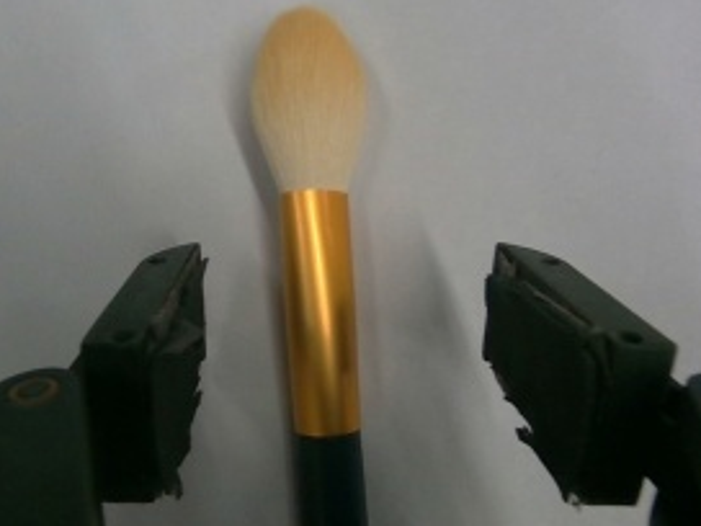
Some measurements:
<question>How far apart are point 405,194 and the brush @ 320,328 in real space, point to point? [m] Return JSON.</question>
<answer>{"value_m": 0.036}</answer>
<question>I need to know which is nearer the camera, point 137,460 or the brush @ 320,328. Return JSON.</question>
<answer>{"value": "point 137,460"}</answer>
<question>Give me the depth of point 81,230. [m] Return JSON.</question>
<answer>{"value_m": 0.109}</answer>
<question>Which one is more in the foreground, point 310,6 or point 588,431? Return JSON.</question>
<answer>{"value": "point 588,431"}</answer>
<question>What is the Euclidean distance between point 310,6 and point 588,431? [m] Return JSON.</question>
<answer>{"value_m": 0.098}</answer>
